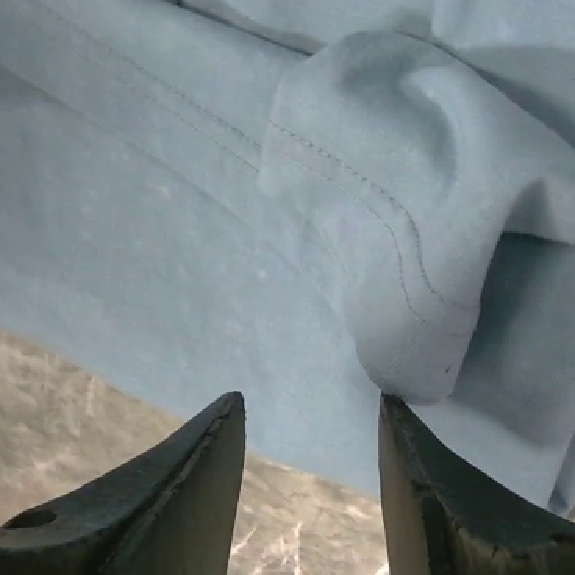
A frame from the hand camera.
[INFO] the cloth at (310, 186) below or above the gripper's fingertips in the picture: above
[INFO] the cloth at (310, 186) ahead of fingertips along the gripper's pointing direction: 50 mm
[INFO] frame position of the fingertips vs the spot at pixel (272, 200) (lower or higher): lower
